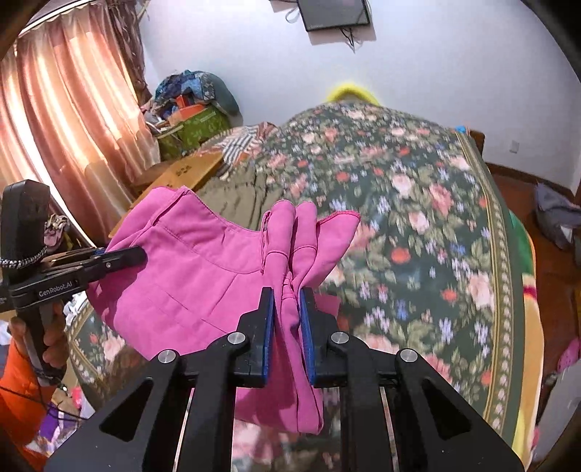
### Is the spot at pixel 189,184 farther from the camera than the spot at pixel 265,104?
no

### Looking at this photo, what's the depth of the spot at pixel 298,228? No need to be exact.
~15 centimeters

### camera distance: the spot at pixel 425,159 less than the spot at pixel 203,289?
no

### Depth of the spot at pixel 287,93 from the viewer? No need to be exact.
~135 centimeters

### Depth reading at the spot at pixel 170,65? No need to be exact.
~136 centimeters

